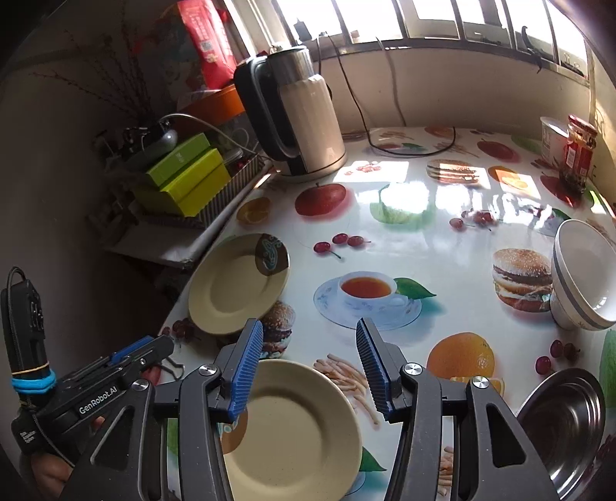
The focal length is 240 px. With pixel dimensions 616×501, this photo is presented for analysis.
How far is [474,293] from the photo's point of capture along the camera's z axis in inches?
7.45

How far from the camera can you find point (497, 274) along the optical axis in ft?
0.622

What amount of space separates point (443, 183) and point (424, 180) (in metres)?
0.030

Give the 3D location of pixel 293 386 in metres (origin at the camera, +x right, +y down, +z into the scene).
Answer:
(-0.012, 0.107, 0.183)

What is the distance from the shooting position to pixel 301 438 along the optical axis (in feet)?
0.517

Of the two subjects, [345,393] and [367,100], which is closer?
[345,393]

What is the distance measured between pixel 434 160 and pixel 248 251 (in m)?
0.343

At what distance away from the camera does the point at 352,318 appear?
0.723ft

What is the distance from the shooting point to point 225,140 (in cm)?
49.6

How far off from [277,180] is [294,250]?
210mm

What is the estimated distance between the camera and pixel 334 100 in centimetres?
50.5

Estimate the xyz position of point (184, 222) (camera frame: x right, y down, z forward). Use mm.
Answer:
(-252, -82, 437)

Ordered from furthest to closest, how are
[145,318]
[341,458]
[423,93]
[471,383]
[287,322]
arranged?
1. [145,318]
2. [423,93]
3. [287,322]
4. [341,458]
5. [471,383]

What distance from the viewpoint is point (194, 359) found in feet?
0.801

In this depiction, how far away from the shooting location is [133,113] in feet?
1.731

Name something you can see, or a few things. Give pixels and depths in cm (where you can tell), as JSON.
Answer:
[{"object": "electric kettle", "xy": [300, 123], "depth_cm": 32.9}, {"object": "red jar", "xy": [579, 154]}, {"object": "white bowl", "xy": [585, 273]}, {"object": "steel bowl", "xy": [562, 427]}]

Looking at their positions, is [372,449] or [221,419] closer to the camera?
[221,419]

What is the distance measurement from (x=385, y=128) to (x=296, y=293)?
1.533ft
